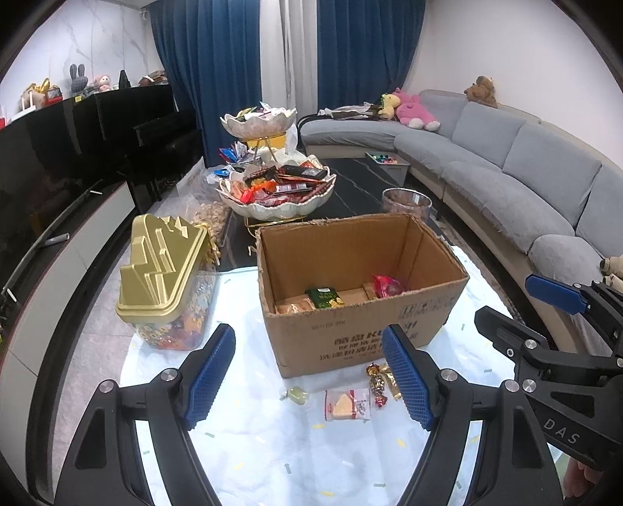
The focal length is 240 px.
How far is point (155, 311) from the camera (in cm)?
26.9
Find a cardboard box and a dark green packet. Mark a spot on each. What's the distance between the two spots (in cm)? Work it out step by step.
Cardboard box: at (338, 253), depth ≈ 35.6 cm
Dark green packet: at (323, 297), depth ≈ 37.3 cm
Offset across the image ≈ 7.2 cm
Depth offset = 37.3 - 35.6 = 1.7 cm
Straight-line distance = sqrt(offset across the image^2 + depth offset^2) = sqrt(7.2^2 + 1.7^2) = 7.4 cm
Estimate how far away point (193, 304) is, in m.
0.33
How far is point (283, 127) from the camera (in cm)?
50.8
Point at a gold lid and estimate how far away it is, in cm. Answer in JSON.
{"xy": [167, 248], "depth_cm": 30.7}
